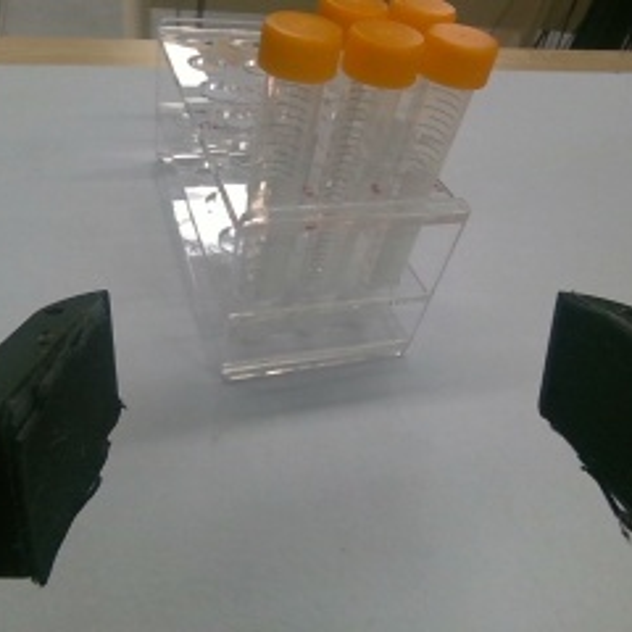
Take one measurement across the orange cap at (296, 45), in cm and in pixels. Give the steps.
Real span ≈ 1.9 cm
Edge pixels: (262, 39), (337, 54)
Span in the image = sqrt((337 - 262)^2 + (54 - 39)^2) = 76 px
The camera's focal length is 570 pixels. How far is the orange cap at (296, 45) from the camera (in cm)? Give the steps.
Distance = focal length * real span / span in the image = 570 * 1.9 / 76 = 14.2 cm
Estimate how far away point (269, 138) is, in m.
0.163
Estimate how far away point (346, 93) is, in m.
0.158
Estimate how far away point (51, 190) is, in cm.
28.2
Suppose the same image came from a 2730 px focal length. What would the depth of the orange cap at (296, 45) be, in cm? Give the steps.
Distance = focal length * real span / span in the image = 2730 * 1.9 / 76 = 68.2 cm
